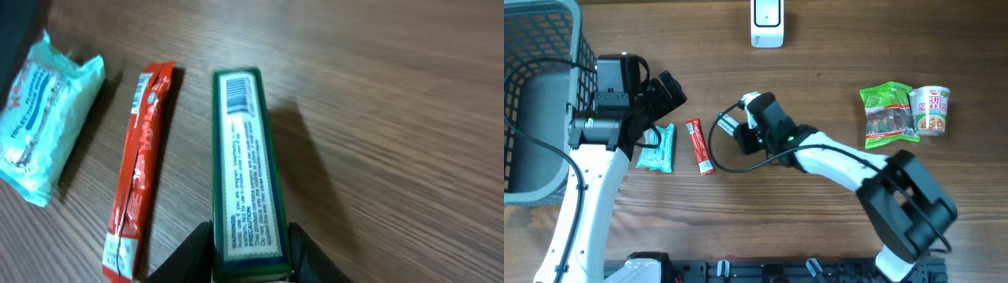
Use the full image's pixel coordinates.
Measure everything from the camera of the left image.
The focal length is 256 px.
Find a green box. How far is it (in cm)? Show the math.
Position in the image: (240, 173)
Edge pixels: (214, 179), (277, 172)
Size in the image = sqrt((277 - 214)**2 + (179 - 172)**2) = 63 px
True size ~ 2.3 cm
Distance from the camera = focal length * true size / size in the image = 256 * 2.3 / 63 = 9.3 cm
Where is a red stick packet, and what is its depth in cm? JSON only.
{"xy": [138, 166], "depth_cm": 17.1}
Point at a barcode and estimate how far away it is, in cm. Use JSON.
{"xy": [237, 94], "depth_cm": 10.7}
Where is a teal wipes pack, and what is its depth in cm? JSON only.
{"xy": [43, 127], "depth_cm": 19.2}
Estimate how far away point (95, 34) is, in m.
0.232
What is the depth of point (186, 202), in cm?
16.3
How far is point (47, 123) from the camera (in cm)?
19.1
